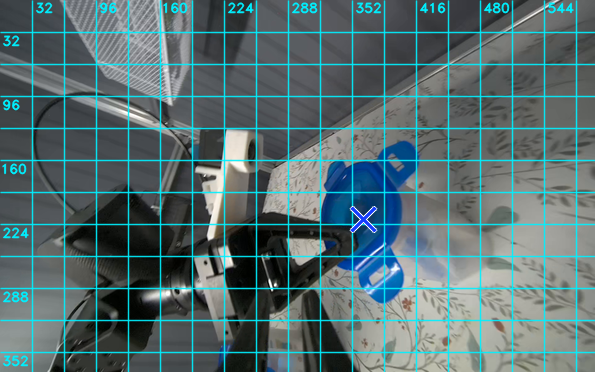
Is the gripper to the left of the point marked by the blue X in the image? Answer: yes
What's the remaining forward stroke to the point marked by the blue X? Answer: 7.1 centimetres
